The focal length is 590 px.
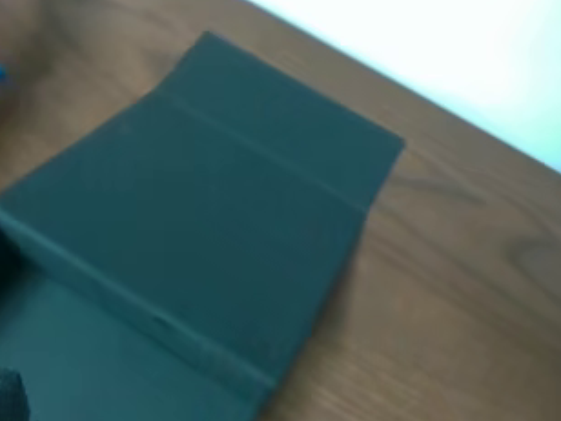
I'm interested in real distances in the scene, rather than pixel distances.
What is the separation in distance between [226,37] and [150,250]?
0.235 m

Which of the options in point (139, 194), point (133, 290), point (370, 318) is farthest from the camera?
point (370, 318)

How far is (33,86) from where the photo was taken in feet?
1.581

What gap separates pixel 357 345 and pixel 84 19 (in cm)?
35.7

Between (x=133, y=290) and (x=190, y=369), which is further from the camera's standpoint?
(x=190, y=369)

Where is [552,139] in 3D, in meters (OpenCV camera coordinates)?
(0.235, -0.061, 0.496)

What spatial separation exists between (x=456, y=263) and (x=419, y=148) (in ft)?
0.340

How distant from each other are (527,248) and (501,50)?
0.527 feet

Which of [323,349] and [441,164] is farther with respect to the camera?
[441,164]

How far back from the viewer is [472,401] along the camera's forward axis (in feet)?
1.375

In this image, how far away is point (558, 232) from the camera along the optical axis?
481 mm

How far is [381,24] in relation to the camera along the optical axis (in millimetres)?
499

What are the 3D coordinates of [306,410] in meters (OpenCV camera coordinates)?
(0.018, 0.136, 0.406)

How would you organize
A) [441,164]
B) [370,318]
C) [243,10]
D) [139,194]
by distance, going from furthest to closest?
1. [243,10]
2. [441,164]
3. [370,318]
4. [139,194]

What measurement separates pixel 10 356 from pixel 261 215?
19.1 cm

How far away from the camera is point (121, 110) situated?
0.482 m

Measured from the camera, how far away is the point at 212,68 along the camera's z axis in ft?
1.660

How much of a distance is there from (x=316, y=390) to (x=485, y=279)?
0.524ft

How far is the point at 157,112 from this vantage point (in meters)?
0.472

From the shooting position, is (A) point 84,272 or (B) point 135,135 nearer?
(A) point 84,272

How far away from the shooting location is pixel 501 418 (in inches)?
16.40

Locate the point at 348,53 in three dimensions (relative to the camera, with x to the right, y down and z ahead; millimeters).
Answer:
(63, -144, 538)

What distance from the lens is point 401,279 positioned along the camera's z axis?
450mm
